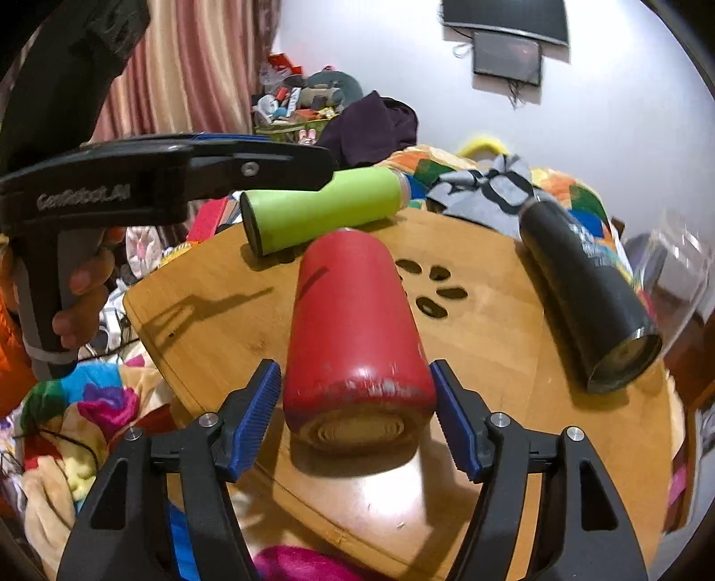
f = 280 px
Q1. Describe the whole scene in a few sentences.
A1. A gripper with blue-padded jaws is positioned around a worn red cylindrical container lying on a wooden tabletop with a dark paw-print mark. A green cylinder and a black one also lie on the table, and another black tool held by a hand reaches in from the left. Colourful fabrics and assorted clutter surround the table, with a striped curtain and a pale wall behind.

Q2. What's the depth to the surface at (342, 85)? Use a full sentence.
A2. The image puts the surface at (342, 85) at a depth of 1485 mm.

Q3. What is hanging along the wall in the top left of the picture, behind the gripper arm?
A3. A striped curtain

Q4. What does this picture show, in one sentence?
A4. A gripper reaches around a red cylindrical container on a wooden tabletop, with green and black cylinders nearby in a cluttered room.

